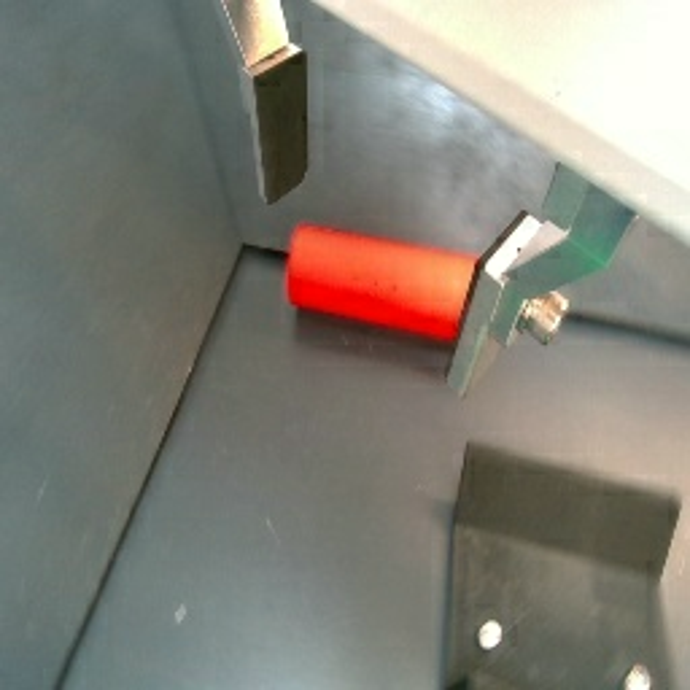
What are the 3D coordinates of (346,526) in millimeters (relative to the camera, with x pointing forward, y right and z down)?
(274, 6, 87)

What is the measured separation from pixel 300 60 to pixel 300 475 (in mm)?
199

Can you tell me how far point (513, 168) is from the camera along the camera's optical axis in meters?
0.330

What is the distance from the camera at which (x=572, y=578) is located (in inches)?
9.77

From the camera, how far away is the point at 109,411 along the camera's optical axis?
0.275 m

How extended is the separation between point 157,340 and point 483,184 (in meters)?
0.267

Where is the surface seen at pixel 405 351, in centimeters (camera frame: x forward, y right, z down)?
(33.3, 5.4, 0.2)

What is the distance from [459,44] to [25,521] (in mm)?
278

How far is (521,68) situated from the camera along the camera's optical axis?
0.215 feet

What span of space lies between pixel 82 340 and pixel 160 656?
15.3cm

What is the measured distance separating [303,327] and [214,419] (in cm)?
8.9

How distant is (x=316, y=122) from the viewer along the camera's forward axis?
1.164ft

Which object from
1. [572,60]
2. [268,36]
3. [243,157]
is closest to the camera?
[572,60]

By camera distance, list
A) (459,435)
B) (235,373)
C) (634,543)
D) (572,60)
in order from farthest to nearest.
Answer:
1. (235,373)
2. (459,435)
3. (634,543)
4. (572,60)

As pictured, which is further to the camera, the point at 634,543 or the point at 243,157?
the point at 243,157

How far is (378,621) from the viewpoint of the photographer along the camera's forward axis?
0.248 m

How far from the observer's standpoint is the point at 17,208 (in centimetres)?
25.5

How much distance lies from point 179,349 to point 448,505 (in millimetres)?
212

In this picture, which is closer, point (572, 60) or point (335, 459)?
point (572, 60)

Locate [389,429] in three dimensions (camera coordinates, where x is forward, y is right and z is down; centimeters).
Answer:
(30.4, 3.8, 4.4)

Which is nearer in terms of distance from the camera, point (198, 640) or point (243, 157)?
point (198, 640)

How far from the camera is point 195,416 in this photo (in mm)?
313

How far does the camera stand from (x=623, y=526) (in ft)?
0.802
